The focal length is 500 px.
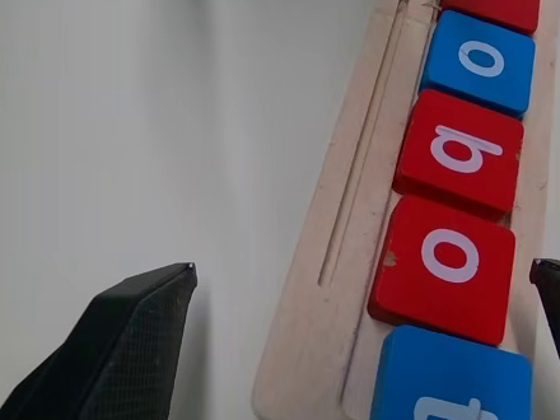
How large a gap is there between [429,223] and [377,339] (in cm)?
2.9

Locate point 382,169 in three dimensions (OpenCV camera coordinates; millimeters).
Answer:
(27, -10, 131)

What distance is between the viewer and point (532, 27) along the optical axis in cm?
15.0

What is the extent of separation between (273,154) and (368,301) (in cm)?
5.0

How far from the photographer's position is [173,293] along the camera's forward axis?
0.092m

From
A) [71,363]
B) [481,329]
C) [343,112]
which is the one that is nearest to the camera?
[71,363]

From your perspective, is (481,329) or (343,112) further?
(343,112)

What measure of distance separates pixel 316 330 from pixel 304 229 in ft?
0.085

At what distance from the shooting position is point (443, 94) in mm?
132

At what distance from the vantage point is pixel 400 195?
5.01 inches

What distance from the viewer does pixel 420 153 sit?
12.3 centimetres

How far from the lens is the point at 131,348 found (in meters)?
0.071

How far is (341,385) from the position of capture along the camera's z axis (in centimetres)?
10.5

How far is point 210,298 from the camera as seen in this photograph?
0.389ft

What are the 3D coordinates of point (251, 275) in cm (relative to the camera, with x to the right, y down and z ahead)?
(-0.7, 1.6, 12.2)

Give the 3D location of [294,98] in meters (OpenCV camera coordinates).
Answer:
(0.005, -0.033, 0.149)

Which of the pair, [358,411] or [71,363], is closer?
[71,363]

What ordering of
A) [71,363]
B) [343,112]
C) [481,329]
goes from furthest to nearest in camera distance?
1. [343,112]
2. [481,329]
3. [71,363]

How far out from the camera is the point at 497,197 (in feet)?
0.392

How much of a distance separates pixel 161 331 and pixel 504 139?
3.85 inches

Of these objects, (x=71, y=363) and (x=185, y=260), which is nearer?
(x=71, y=363)

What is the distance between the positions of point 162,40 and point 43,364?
115 millimetres

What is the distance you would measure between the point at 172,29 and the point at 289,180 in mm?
64
